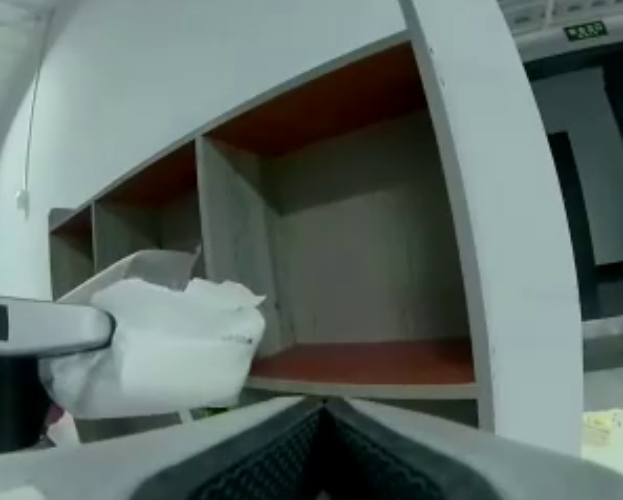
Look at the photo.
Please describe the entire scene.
A shelving unit with grey and reddish surfaces stands within a white surround, and its nearest compartment is empty. A crumpled white item and a pale, rounded device part are on the left, while dark gripper parts are visible at the bottom. A green sign hangs near the ceiling at the upper right.

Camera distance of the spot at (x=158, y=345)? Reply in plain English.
Maybe 173 mm.

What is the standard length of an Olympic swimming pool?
50 metres

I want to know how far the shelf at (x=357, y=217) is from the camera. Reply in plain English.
Approximately 377 mm.

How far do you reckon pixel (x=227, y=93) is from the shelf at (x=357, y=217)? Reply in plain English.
Straight line: 313 mm.

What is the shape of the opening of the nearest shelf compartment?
Roughly rectangular

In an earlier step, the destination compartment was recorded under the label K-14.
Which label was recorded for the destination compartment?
K-14

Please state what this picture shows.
The picture shows a shelving unit with empty compartments set in a white surround, with a crumpled white item in front of it on the left.

